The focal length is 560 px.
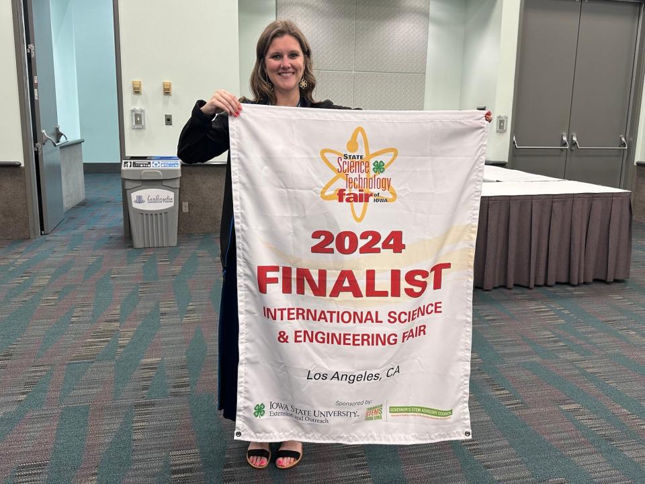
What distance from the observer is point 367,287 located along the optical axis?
1.49 m

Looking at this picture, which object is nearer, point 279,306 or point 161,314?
point 279,306

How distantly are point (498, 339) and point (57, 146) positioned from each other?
448 centimetres

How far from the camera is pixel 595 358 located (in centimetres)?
266

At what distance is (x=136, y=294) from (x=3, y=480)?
1809mm

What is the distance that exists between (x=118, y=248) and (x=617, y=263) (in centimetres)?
382

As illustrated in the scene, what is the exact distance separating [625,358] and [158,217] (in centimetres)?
356

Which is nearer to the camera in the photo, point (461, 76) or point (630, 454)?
point (630, 454)

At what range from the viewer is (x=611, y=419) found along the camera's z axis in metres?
2.12

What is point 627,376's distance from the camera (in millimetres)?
2471

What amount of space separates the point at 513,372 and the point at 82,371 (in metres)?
1.92

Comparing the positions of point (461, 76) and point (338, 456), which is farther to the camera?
point (461, 76)

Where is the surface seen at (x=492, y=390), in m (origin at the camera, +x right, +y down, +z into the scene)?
(0.71, 0.62, 2.34)

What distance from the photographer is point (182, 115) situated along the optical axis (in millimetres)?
4922

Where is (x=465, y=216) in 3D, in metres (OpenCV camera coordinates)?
(0.39, -0.07, 1.52)

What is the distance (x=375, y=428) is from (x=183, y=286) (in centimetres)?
239

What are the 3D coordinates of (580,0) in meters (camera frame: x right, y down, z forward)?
(2.56, -2.39, 5.50)

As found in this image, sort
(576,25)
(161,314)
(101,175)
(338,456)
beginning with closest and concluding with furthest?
(338,456) → (161,314) → (576,25) → (101,175)

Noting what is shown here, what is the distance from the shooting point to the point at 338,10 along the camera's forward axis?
17.6 feet

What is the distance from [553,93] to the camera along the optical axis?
18.5 feet

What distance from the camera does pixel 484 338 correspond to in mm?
2885

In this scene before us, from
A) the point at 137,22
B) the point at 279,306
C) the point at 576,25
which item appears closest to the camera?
the point at 279,306

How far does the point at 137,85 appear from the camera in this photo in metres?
4.77
